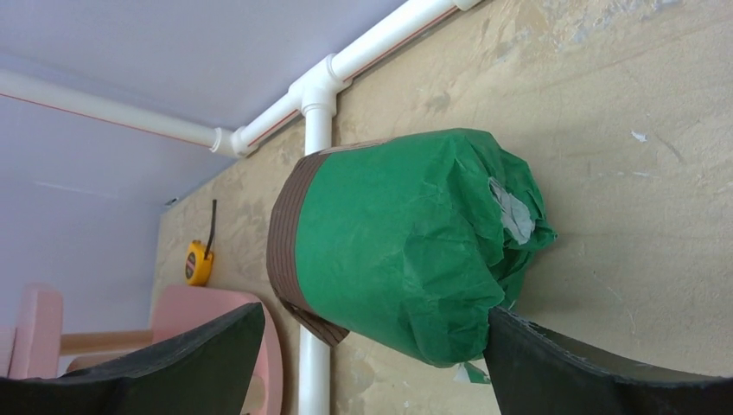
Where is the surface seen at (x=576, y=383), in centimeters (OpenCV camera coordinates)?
(4.1, 3.4, 7.5)

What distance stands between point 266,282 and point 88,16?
0.289 metres

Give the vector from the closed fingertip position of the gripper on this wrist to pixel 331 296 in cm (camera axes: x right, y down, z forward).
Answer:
(-1.6, 0.1, 2.0)

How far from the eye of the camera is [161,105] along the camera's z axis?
16.79 inches

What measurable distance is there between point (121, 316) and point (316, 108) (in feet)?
2.085

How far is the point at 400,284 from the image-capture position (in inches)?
5.38

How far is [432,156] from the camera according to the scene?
14.7cm

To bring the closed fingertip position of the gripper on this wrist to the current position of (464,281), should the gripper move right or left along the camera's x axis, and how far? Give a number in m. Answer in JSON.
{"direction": "right", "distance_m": 0.035}

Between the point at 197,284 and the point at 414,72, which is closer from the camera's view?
the point at 414,72

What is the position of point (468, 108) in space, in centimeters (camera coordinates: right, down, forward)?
(6.7, -7.3, 26.3)

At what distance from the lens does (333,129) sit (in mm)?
375

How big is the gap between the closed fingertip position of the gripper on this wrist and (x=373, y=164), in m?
0.061

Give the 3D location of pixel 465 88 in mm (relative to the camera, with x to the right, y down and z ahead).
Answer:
(66, -88, 268)

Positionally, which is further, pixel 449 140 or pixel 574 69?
pixel 574 69

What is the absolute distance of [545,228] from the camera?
0.582 feet

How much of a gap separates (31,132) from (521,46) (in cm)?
60.4

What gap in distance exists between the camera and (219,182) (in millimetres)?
569

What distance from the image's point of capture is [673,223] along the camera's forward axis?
0.559 feet

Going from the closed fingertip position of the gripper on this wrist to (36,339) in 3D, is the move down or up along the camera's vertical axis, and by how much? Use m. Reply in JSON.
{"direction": "down", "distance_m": 0.049}

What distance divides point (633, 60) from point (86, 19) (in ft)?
1.301

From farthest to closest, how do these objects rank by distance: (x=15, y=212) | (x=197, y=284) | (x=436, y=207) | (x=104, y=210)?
1. (x=104, y=210)
2. (x=15, y=212)
3. (x=197, y=284)
4. (x=436, y=207)

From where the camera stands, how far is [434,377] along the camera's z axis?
0.813ft

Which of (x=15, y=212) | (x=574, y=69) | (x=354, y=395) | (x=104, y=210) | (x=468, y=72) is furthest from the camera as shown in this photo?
(x=104, y=210)

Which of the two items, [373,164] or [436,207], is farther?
[373,164]

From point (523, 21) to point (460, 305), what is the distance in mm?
204

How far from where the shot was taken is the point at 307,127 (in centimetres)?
35.7

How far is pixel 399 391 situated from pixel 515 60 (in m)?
0.239
